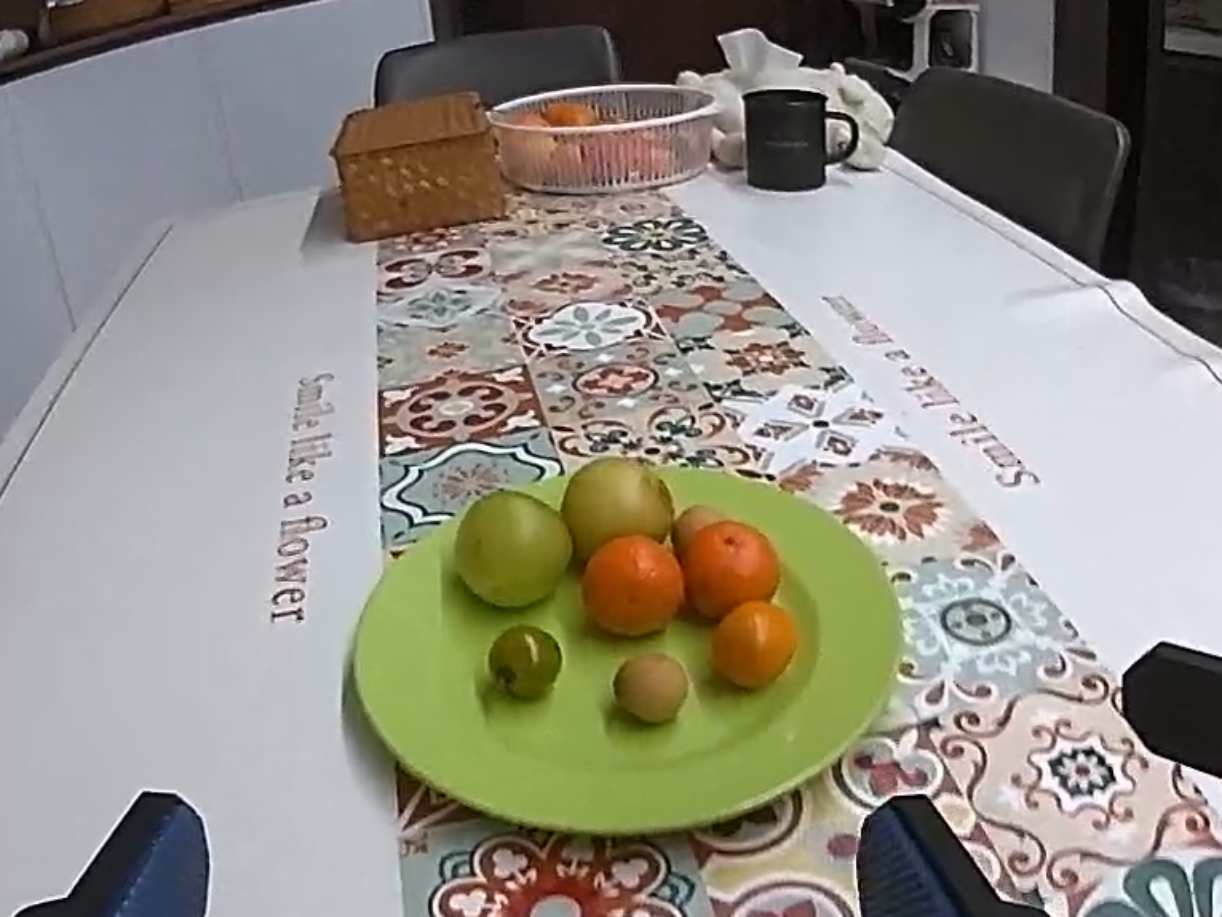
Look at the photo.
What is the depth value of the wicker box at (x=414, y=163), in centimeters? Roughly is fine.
87 centimeters.
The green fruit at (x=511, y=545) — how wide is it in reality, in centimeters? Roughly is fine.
That'd be about 5 centimeters.
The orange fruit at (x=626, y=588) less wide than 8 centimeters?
yes
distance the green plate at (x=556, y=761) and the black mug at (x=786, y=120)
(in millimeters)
About 762 millimeters apart.
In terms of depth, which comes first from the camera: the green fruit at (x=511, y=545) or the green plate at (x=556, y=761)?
The green plate sits closer.
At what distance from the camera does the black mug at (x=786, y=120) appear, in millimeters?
Around 873 millimeters.
